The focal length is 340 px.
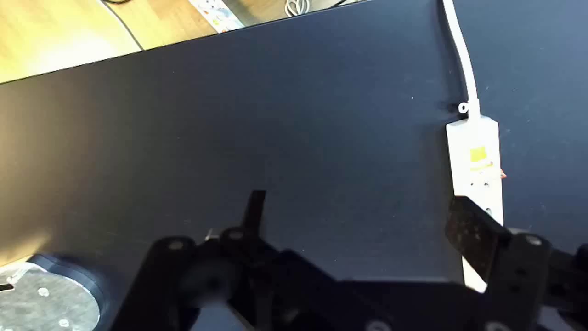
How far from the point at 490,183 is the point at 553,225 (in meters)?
0.173

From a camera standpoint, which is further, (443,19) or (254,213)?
(443,19)

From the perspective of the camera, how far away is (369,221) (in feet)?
1.746

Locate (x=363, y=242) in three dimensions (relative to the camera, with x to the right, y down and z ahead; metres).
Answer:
(0.110, 0.122, 0.548)

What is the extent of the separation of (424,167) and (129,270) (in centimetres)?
50.6

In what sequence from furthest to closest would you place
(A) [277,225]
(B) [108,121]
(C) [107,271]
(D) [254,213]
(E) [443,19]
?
1. (C) [107,271]
2. (A) [277,225]
3. (B) [108,121]
4. (E) [443,19]
5. (D) [254,213]

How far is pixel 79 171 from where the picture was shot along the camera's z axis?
1.629 ft

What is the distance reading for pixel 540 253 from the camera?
0.350 ft

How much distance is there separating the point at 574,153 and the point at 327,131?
363 mm

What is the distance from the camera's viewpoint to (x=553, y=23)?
0.423 meters

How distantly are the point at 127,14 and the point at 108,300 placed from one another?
39.60 inches

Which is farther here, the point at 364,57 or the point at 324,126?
the point at 324,126

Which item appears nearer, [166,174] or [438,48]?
[438,48]

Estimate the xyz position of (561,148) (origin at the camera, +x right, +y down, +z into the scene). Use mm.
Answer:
(385, -27, 488)

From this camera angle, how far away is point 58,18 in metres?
1.181

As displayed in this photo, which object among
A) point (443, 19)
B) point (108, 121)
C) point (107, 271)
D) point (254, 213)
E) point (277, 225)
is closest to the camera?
point (254, 213)

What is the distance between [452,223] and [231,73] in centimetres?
36.0

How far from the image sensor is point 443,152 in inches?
19.14

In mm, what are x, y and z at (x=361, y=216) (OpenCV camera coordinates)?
(104, 77, 528)

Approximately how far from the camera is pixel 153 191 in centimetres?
51.1

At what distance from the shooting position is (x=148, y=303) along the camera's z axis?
0.271 feet

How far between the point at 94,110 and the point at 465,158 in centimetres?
51.1

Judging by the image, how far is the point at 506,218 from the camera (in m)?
0.536
